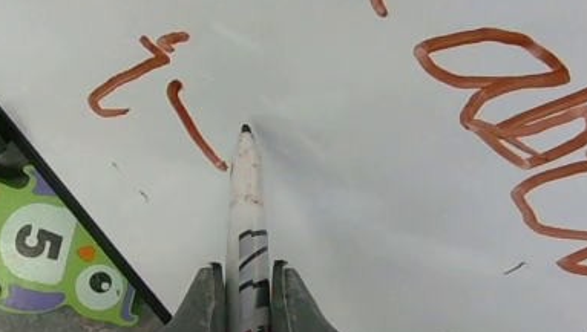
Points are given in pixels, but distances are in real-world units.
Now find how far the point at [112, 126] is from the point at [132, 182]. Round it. About 2 centimetres
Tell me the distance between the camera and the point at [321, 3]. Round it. About 17 centimetres
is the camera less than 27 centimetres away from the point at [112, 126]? Yep
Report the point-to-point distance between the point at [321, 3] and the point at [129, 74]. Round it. About 6 centimetres
